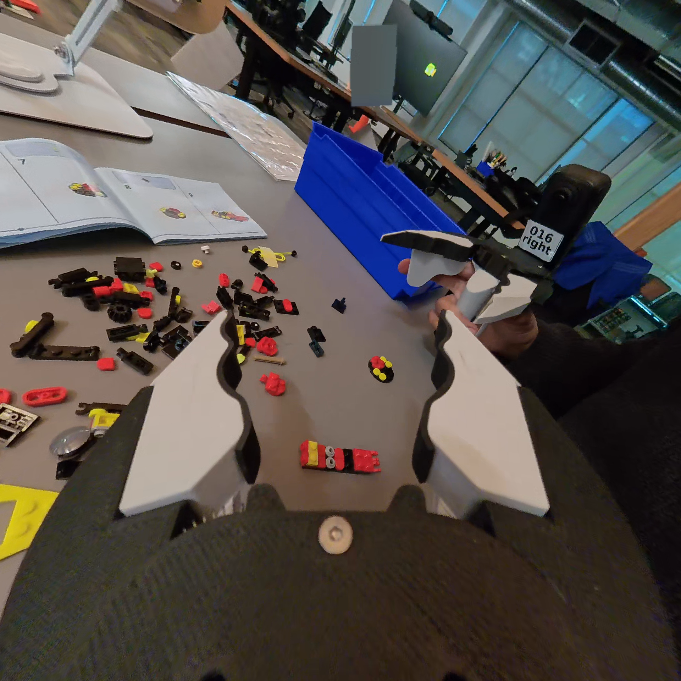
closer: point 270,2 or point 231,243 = point 231,243
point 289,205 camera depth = 44.8 centimeters
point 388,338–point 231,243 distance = 21.5 centimeters
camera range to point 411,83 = 483.0 centimeters
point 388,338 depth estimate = 36.3 centimeters
